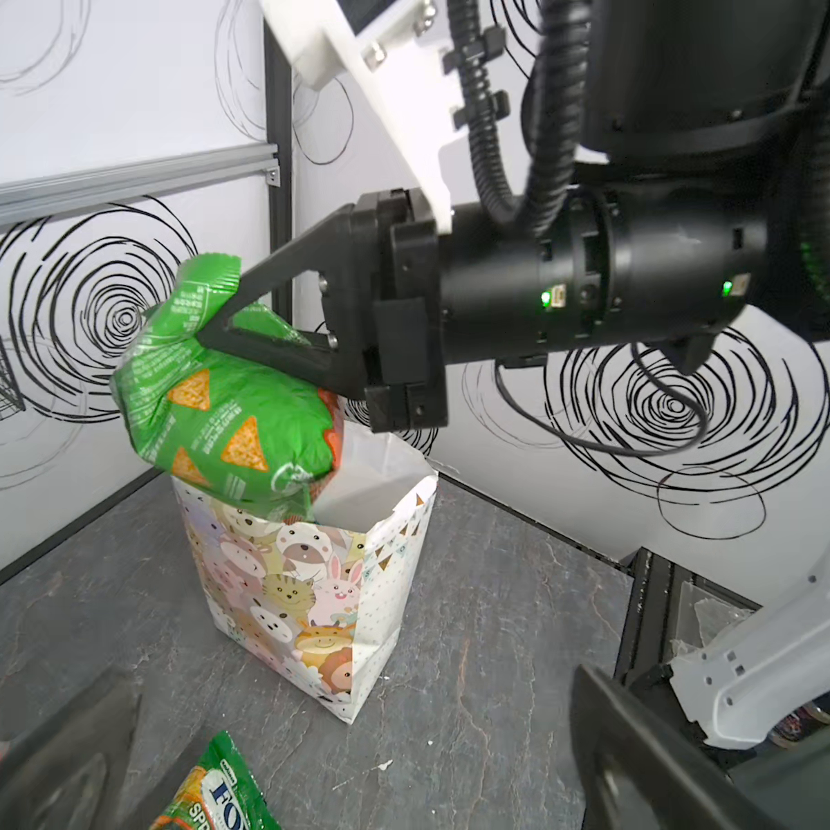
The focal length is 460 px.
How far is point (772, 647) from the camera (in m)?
0.353
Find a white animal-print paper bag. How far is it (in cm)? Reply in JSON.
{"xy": [305, 589], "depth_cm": 40.7}
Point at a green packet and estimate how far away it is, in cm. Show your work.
Location: (227, 422)
Edge pixels: (140, 332), (340, 437)
Size in the image = √((340 − 140)² + (437 − 332)²) = 226 px
Real size ≈ 8.8 cm
Depth = focal length × real size ÷ size in the image = 460 × 8.8 ÷ 226 = 17.9 cm
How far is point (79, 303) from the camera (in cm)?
61.5
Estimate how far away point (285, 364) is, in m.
0.190
